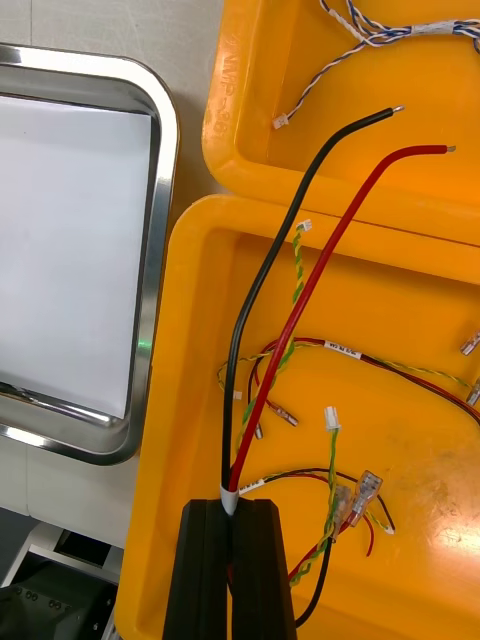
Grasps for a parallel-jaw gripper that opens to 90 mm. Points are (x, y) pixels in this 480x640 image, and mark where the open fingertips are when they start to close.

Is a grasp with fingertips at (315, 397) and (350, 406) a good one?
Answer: Yes

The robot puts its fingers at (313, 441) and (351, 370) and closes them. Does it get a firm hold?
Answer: No

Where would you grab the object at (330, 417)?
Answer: [[308, 408], [354, 411]]

